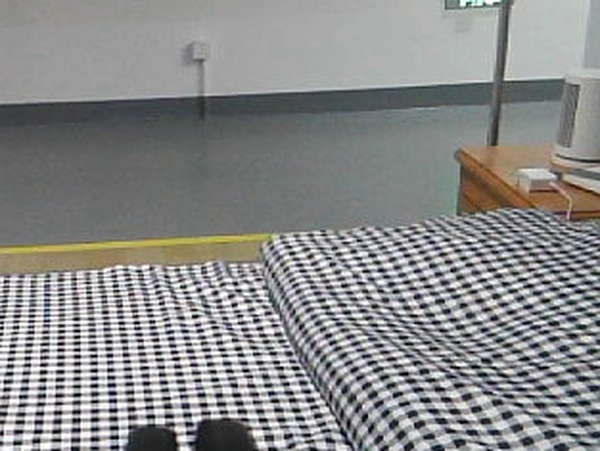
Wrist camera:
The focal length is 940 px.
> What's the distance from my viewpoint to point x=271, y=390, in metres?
1.078 m
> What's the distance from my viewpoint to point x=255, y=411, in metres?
1.037 m
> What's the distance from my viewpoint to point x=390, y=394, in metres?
0.971 m
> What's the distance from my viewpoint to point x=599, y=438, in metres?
0.886 m
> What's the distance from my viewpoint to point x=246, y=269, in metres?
1.431 m
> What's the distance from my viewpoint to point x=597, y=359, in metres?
1.028 m
